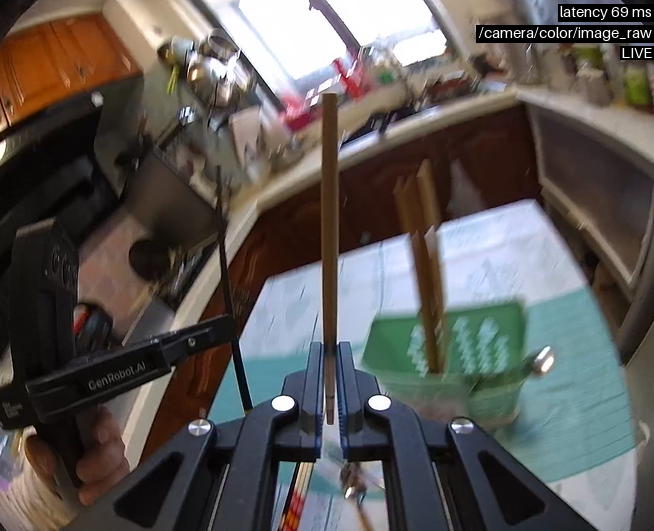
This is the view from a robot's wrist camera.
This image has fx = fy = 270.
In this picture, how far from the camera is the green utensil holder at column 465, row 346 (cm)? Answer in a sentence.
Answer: The green utensil holder at column 465, row 346 sits 19.9 cm from the camera.
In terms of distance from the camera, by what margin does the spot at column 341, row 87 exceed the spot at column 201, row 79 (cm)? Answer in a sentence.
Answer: The spot at column 341, row 87 is more remote from the camera than the spot at column 201, row 79 by 39.4 cm.
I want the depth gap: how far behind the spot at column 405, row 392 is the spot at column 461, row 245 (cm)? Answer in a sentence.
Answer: The spot at column 461, row 245 sits deeper in the scene than the spot at column 405, row 392, by 24.8 cm.
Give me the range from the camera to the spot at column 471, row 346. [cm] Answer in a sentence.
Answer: Along the camera's viewing axis, the spot at column 471, row 346 is 19.7 cm out.
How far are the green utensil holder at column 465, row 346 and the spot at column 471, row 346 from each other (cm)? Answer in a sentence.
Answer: The green utensil holder at column 465, row 346 and the spot at column 471, row 346 sit about 0.6 cm from each other.
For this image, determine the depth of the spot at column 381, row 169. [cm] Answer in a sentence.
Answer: The range from the camera to the spot at column 381, row 169 is 85.4 cm.
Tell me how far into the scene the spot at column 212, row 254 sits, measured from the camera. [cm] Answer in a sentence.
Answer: The spot at column 212, row 254 appears at a camera distance of 81.7 cm.
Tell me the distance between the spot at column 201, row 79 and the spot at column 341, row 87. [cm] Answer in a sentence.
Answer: The spot at column 341, row 87 lies at a distance from the spot at column 201, row 79 of about 73.2 cm.
